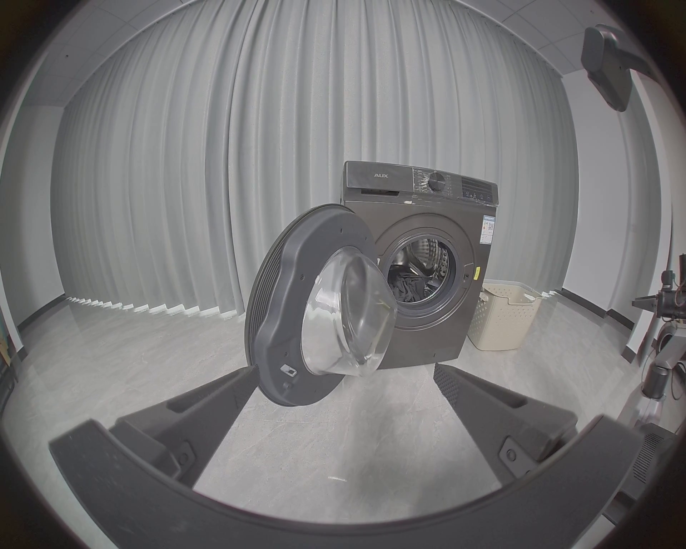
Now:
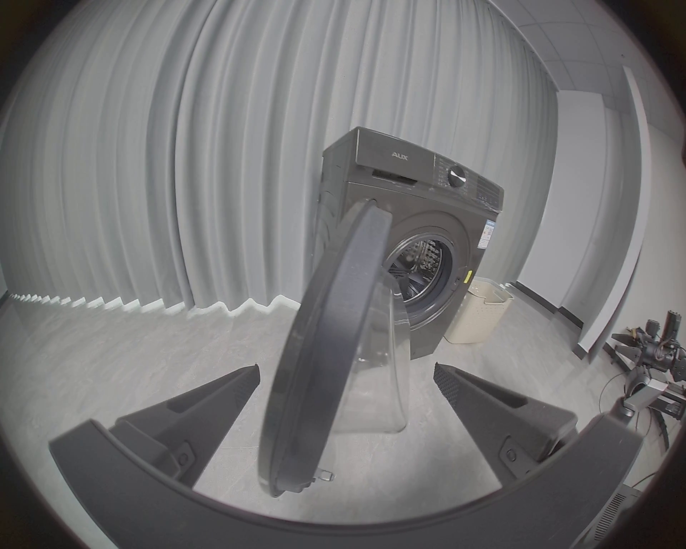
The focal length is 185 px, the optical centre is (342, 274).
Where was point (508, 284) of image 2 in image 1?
[553, 292]
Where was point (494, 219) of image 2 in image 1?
[493, 214]
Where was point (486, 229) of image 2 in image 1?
[485, 224]
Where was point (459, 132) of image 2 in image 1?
[465, 142]
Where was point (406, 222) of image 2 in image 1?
[396, 226]
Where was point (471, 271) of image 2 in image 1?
[479, 268]
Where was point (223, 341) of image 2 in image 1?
hidden
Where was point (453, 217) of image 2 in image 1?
[444, 216]
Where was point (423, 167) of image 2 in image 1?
[403, 180]
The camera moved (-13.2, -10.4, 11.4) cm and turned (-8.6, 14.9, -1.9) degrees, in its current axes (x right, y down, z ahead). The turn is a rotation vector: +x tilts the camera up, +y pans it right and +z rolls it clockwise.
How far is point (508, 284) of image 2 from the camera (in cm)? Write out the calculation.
Match in image 1: (553, 292)
Lens distortion: too large to triangulate
Estimated depth ≈ 188.1 cm
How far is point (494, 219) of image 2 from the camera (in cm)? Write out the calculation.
Match in image 1: (493, 214)
Lens distortion: too large to triangulate
Estimated depth ≈ 54.3 cm
